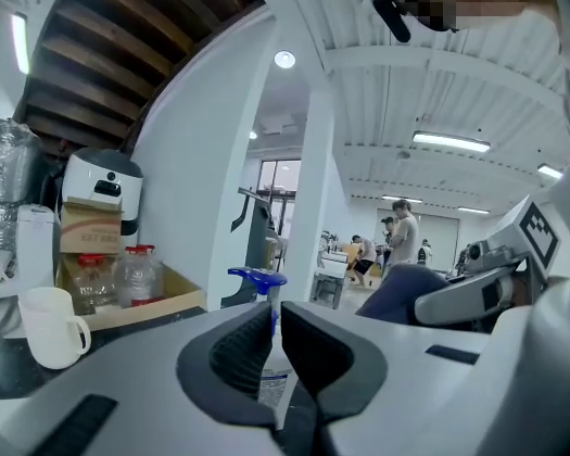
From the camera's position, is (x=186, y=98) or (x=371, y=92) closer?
(x=186, y=98)

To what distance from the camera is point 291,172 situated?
4.393m

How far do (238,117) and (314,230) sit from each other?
99.9cm

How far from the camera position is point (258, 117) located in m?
3.208

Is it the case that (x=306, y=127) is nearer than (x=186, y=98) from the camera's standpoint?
No

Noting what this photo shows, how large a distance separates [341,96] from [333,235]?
3415mm

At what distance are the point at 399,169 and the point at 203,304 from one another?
14.019ft

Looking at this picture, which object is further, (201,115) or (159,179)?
(159,179)

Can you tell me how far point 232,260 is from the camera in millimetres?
1113

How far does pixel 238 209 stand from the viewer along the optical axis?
112.5cm

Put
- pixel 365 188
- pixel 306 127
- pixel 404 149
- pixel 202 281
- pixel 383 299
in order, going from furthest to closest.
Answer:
pixel 365 188 → pixel 404 149 → pixel 306 127 → pixel 202 281 → pixel 383 299

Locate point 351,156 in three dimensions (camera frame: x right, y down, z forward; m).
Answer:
(1.329, -1.408, 2.994)

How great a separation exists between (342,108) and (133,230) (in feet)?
8.998

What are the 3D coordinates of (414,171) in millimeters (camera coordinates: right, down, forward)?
(2929, -1261, 3065)

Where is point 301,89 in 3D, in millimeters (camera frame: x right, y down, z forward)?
(295, -2302, 2226)

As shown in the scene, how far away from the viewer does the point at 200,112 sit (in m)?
0.838

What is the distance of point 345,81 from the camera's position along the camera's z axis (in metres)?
1.487

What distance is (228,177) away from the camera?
2.254 feet

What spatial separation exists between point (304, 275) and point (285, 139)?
145.40 inches

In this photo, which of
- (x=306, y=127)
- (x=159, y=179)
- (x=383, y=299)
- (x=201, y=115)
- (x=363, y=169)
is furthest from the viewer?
(x=363, y=169)

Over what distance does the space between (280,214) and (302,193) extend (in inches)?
117.25

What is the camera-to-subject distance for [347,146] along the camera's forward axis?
288.7 centimetres

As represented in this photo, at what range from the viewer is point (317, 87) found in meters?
1.419
